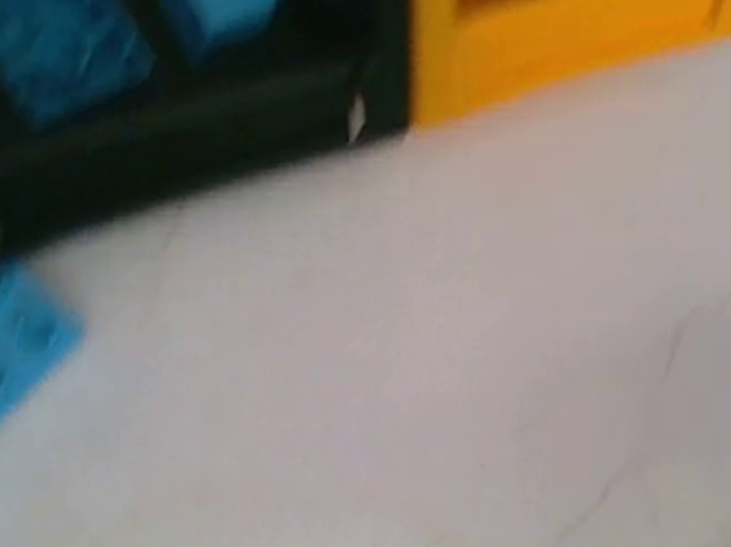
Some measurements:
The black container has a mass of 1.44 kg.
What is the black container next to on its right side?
The black container is next to a yellow container on its right.

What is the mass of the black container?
The black container has a mass of 1.44 kg.

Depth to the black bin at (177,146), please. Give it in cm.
roughly 21.3 centimetres

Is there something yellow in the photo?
Yes, there is a yellow object at the top right.

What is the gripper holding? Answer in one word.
Nothing

